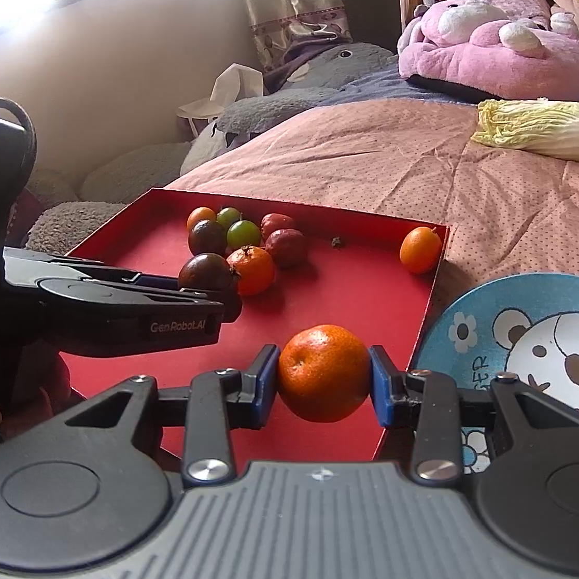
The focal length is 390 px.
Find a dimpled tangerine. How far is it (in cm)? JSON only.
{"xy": [323, 372], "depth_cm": 11.9}
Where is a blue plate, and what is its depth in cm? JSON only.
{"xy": [558, 369], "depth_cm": 22.0}
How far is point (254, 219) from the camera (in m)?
0.375
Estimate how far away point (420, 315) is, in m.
0.271
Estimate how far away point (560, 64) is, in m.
0.452
